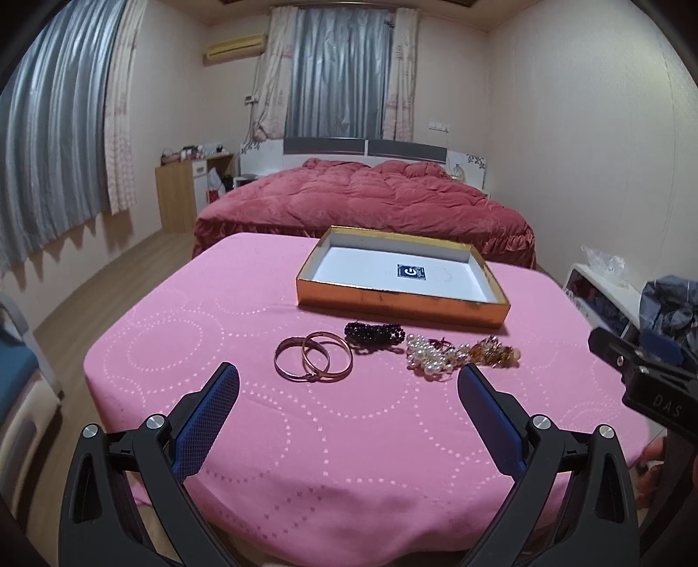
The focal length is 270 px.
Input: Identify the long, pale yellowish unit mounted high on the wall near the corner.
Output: It is an air conditioner.
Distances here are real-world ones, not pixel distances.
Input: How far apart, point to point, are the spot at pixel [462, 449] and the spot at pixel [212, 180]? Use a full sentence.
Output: The spot at pixel [462, 449] and the spot at pixel [212, 180] sit about 312.6 cm from each other.
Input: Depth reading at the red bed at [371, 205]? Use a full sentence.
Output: The distance between the camera and the red bed at [371, 205] comes out to 118.0 cm.
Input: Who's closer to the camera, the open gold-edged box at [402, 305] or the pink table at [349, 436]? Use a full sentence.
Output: Measured from the camera, the closer of the open gold-edged box at [402, 305] and the pink table at [349, 436] is the pink table.
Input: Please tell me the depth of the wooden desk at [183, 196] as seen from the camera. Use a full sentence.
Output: In camera coordinates, the wooden desk at [183, 196] has a depth of 222.3 cm.
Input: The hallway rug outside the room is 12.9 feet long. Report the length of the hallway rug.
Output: The hallway rug is 12.9 feet long.
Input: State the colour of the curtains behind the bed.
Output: Silvery blue-grey
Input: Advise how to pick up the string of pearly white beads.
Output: Grip gently, lift slowly
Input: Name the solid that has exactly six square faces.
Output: A cube
